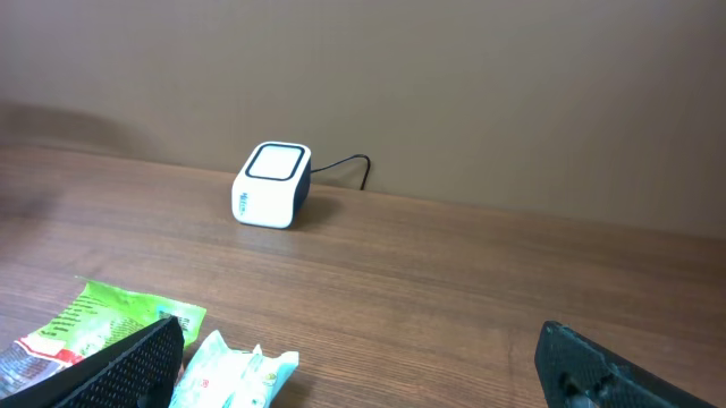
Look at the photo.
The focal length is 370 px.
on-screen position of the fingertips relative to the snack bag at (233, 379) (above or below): Above.
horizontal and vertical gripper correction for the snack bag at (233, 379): 9 centimeters left, then 15 centimeters down.
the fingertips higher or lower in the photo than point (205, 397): Higher.
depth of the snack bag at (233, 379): 26 centimeters.
